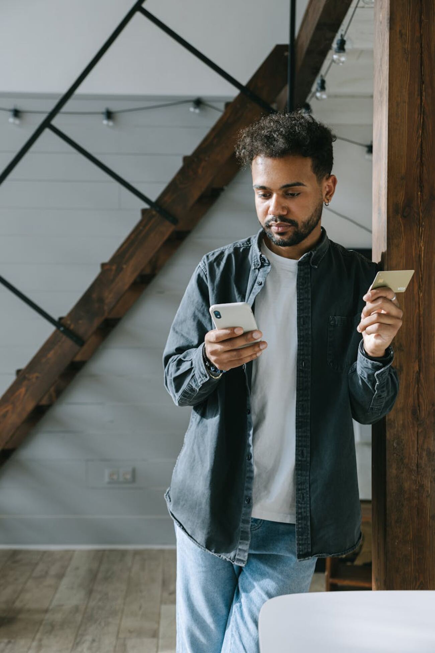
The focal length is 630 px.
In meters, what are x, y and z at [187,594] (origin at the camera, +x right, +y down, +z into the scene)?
(-0.07, 0.66, 1.55)

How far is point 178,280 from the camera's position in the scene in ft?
12.8

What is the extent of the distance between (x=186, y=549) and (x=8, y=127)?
309 cm

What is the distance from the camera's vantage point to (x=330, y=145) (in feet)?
5.06

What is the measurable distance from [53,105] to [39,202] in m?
0.58

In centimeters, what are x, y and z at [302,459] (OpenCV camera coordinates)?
(20, 31, 146)

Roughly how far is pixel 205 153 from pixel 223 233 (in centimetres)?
64

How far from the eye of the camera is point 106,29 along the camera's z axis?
12.4 feet

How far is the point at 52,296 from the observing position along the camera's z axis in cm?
384

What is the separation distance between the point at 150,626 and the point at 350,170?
2768mm

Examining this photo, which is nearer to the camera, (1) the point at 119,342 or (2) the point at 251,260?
(2) the point at 251,260

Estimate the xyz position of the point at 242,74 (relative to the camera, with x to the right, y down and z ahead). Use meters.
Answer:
(0.15, -1.51, 3.79)

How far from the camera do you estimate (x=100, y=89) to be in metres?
3.82

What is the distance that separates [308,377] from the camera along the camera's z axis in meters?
1.47

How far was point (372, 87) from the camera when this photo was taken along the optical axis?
3.76m

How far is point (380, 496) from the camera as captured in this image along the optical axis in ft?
5.45

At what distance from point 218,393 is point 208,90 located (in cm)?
280

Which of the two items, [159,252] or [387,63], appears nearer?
[387,63]

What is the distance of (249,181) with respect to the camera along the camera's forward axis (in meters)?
3.88

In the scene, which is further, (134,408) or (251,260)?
(134,408)

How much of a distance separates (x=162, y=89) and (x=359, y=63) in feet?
3.84
